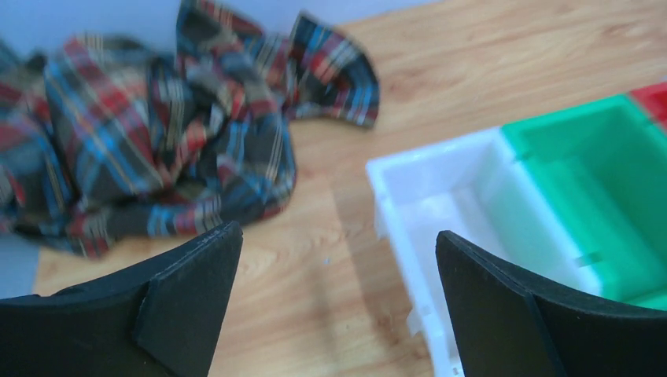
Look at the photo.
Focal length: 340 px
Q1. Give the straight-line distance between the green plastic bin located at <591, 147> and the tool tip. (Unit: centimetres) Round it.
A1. 31 cm

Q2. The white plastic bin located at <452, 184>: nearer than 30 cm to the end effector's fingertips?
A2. yes

